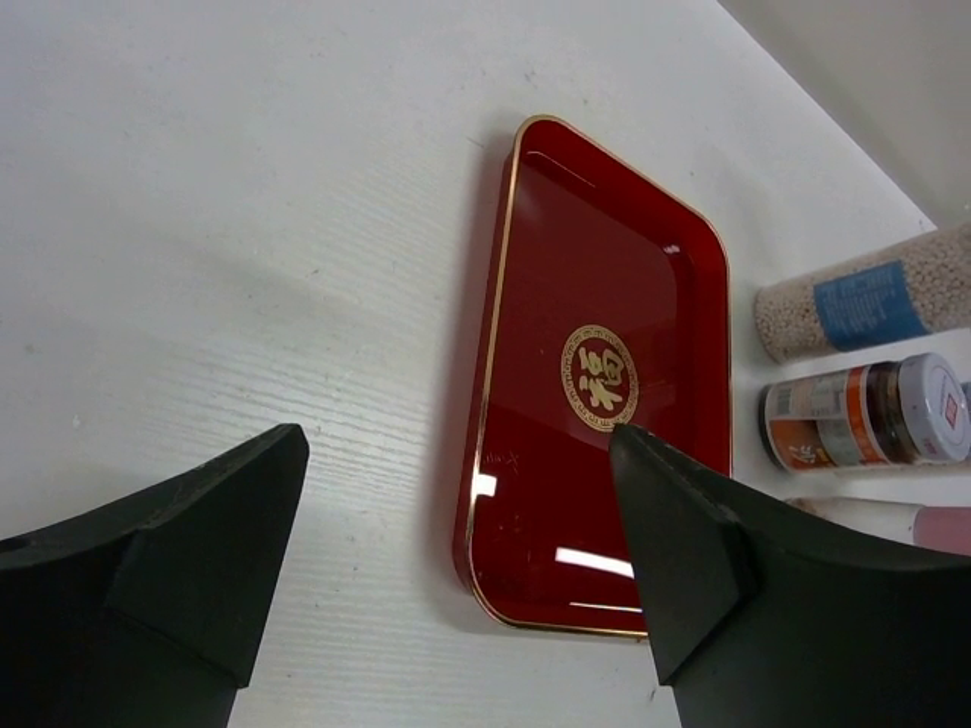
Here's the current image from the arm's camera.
> Advance the TCP 20 centimetres along its approach direction: would it remain short of the tray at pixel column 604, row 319?
Nope
> Before grasping the tray, should you move the gripper right?
Yep
> Fingertips to the labelled whitish lid at pixel column 932, row 395: how far? (in centimeters) Round it.
30 centimetres
